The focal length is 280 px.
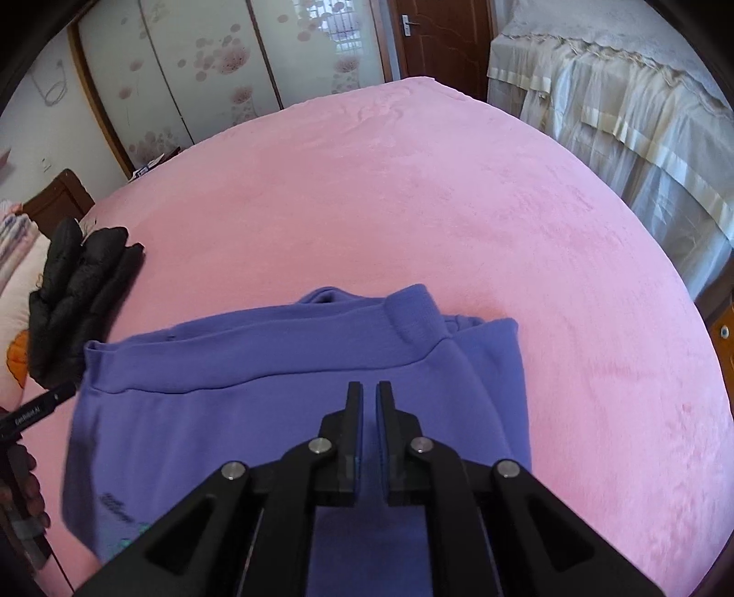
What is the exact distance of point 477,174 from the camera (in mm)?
324

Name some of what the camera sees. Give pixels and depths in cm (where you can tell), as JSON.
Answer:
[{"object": "draped cream cover", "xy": [619, 115]}, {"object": "pink bed", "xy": [413, 206], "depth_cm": 30.4}]

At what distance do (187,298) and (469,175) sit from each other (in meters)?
0.397

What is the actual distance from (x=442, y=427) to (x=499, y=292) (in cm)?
13.1

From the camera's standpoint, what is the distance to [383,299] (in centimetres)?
20.8

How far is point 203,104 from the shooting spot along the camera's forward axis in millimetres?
1234

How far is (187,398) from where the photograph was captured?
6.81 inches

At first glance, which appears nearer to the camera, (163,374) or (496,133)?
(163,374)

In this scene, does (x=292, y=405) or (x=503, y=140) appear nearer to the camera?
(x=292, y=405)

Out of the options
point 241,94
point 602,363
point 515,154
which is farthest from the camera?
point 241,94

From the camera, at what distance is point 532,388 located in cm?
17.0

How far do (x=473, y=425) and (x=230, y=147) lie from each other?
0.974 meters

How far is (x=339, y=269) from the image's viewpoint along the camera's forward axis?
0.269 meters

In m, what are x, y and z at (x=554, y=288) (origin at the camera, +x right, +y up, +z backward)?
(0.166, 0.024, -0.209)

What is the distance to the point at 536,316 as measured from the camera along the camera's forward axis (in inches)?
7.84

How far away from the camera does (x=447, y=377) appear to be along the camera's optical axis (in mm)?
164

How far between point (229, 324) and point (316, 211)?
0.196 metres

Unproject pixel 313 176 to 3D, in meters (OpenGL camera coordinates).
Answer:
(-0.087, 0.222, -0.405)
